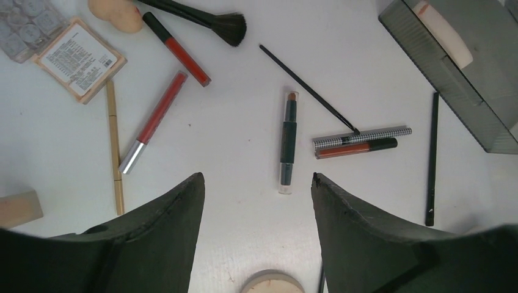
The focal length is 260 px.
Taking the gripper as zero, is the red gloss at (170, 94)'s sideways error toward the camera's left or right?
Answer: left
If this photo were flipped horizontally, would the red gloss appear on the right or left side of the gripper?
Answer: right
